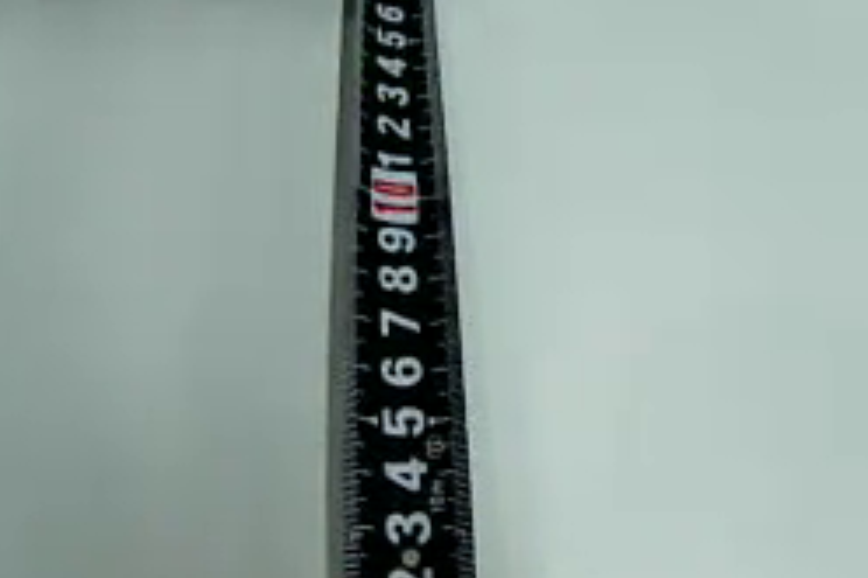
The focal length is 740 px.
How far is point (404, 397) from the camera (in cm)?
14.3
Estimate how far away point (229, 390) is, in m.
0.152
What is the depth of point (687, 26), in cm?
19.3
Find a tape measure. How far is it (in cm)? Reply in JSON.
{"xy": [404, 450], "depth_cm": 13.8}
